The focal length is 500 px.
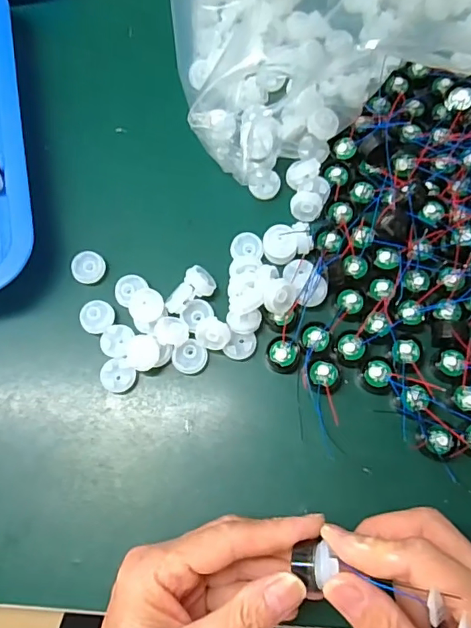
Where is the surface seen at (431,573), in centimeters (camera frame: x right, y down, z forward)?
(7.8, 10.3, 19.9)

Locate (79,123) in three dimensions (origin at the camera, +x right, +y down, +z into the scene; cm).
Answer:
(-11.4, -13.9, 36.6)

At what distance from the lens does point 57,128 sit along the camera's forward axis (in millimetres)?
363

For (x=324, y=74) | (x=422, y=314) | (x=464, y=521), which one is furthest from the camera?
(x=324, y=74)

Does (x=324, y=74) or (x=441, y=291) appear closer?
(x=441, y=291)

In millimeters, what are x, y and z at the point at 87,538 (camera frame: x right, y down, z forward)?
(-83, 126, 281)

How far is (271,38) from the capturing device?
37.1 centimetres

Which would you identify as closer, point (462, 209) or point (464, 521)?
point (464, 521)

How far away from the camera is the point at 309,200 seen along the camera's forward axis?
328mm

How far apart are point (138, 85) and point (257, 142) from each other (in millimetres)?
117

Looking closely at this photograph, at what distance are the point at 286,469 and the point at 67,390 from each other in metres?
0.142

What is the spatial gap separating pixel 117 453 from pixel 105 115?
242 mm

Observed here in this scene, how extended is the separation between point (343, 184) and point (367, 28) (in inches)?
5.42

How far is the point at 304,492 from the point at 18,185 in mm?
257

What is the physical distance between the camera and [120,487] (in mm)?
290

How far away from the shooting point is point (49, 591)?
0.897 feet

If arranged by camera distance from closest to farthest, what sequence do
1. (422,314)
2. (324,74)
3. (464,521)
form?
(464,521) → (422,314) → (324,74)

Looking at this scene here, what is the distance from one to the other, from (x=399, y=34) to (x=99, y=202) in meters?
0.257

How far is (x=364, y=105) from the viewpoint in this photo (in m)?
0.350

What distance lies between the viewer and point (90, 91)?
1.238 feet

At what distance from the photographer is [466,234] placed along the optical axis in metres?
0.308

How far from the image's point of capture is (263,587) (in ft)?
0.722
